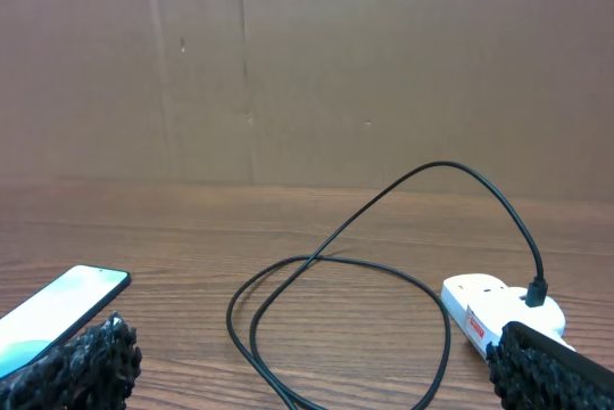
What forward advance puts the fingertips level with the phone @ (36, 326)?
about 18.4 centimetres
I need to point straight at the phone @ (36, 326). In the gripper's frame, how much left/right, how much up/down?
26.1 centimetres left, 17.0 centimetres down
